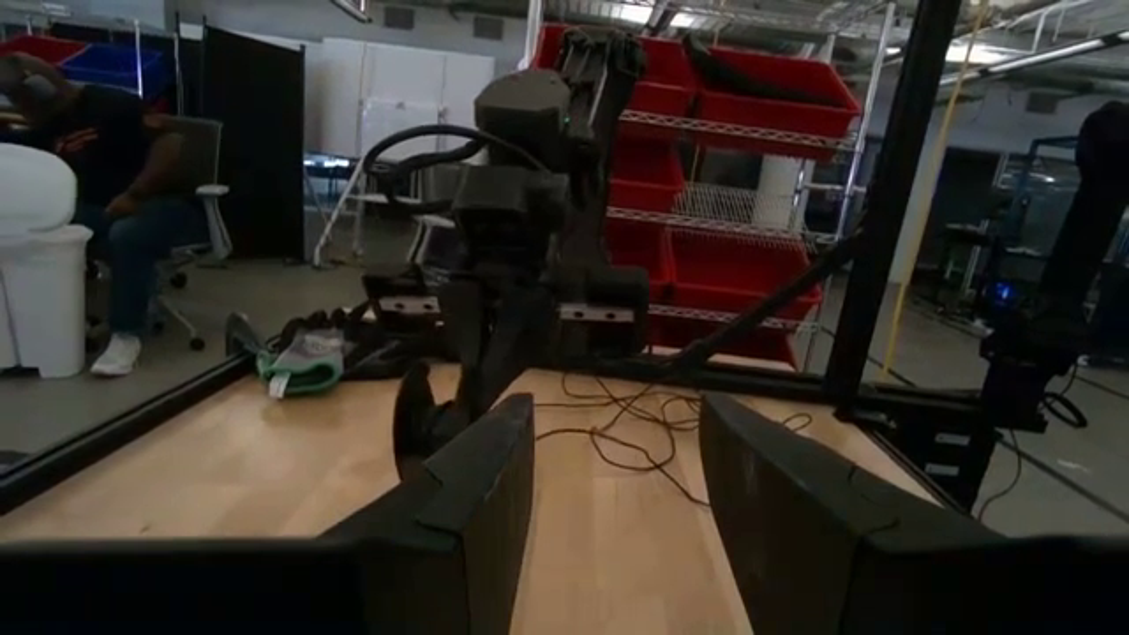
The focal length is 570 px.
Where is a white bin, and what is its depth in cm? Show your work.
Pixel: (41, 256)
Edge pixels: (45, 231), (45, 376)
Apparent size = 376 - 231 = 145 px
Actual size ≈ 59.4 cm
Depth = focal length * actual size / apparent size = 570 * 59.4 / 145 = 233.5 cm
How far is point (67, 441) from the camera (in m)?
0.421
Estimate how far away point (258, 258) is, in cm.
403.4
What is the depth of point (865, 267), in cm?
70.4
